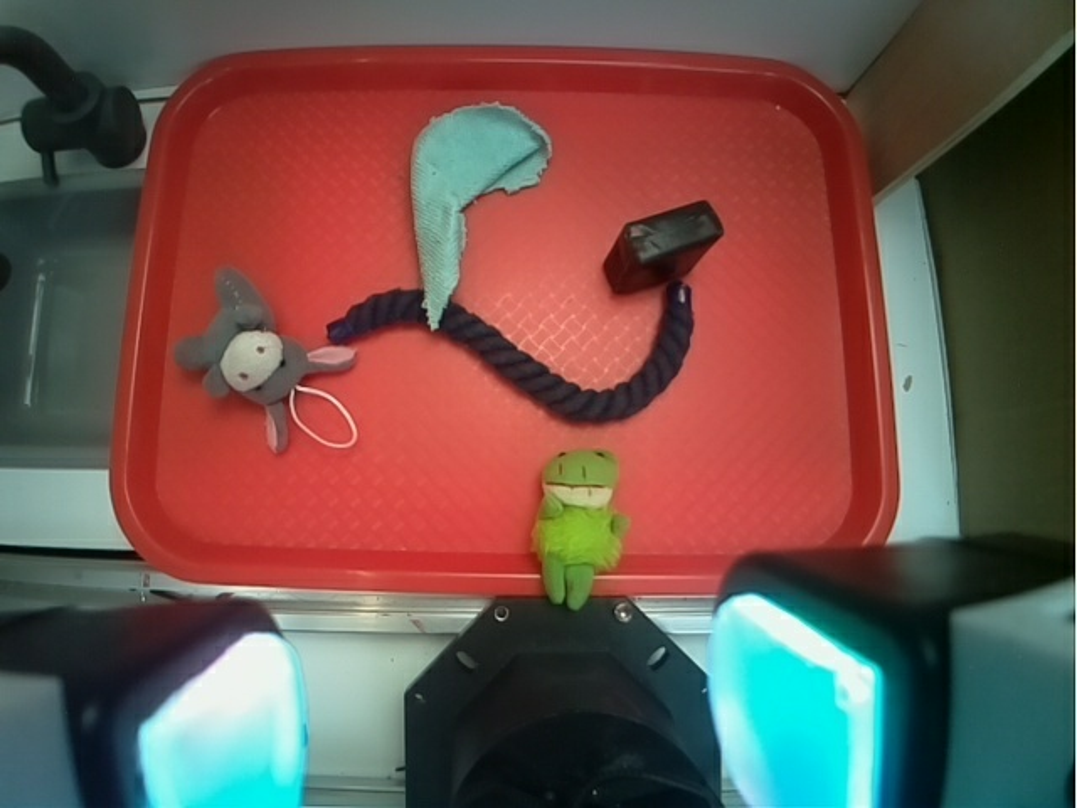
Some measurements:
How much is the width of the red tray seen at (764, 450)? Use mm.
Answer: 407 millimeters
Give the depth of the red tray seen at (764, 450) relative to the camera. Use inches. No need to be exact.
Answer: 12 inches
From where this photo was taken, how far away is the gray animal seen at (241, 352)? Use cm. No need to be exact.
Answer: 26 centimeters
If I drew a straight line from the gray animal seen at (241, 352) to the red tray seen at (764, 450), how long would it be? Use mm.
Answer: 270 millimeters
